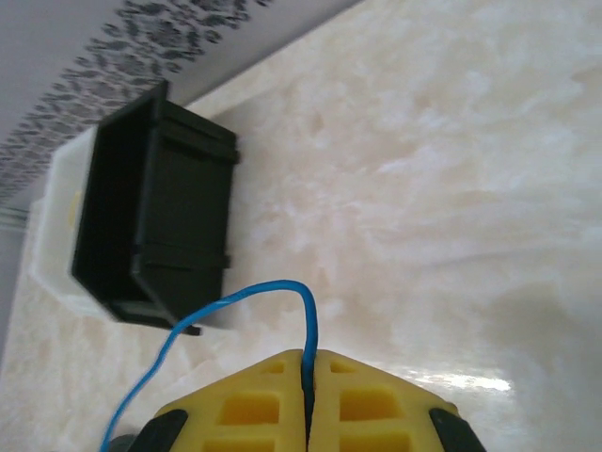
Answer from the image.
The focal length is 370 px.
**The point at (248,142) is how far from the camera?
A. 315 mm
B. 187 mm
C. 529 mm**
A

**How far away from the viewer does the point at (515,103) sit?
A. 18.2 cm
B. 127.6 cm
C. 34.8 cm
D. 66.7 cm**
A

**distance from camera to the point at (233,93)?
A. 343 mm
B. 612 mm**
A

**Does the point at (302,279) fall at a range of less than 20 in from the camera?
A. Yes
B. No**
A

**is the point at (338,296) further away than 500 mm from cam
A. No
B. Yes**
A

